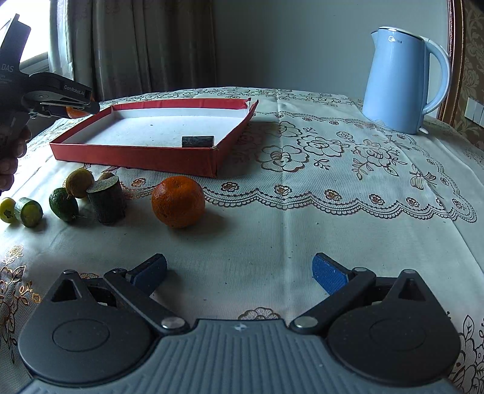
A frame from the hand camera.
**Do you know how wide the small orange at 177,200 is? In mm, please. Leave out the unit.**
42

**From the camera's point of view, which is nearer: the red box or the small orange at 177,200?**
small orange

